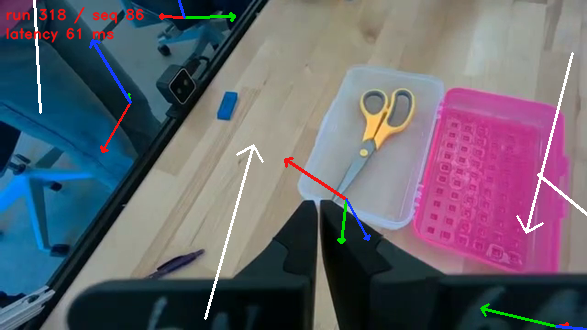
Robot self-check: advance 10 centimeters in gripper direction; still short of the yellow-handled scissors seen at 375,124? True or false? True.
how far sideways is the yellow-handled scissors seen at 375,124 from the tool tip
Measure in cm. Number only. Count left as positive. -10.3
